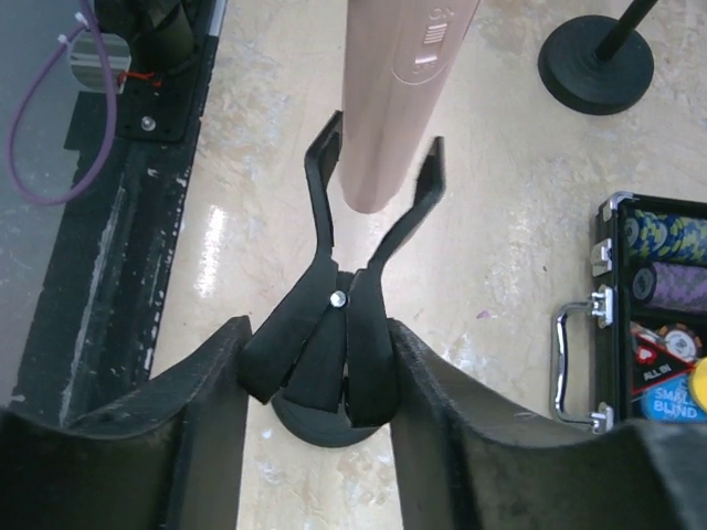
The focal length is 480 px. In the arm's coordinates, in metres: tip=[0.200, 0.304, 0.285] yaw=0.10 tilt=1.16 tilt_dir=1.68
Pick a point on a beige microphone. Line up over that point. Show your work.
Beige microphone: at (403, 32)
Where the gripper would land: (317, 356)
Offset right in the image ≈ 0.022 m
Offset up in the image ≈ 0.070 m
Image right, in the arm's axes = (cos(yaw), sin(yaw)) = (cos(0.10), sin(0.10)) = (0.995, 0.100)
Image up, in the arm's axes = (-sin(yaw), cos(yaw)) = (-0.100, 0.995)
Move = offset right * image right + offset up * image up = 0.022 * (0.995, 0.100) + 0.070 * (-0.100, 0.995) = (0.015, 0.072) m
Target = tip + move = (0.200, 0.304) + (0.015, 0.072) = (0.215, 0.376) m
Distance to move = sqrt(0.015^2 + 0.072^2) = 0.074 m
Already lined up (within 0.02 m)? 0.074 >= 0.02, so no
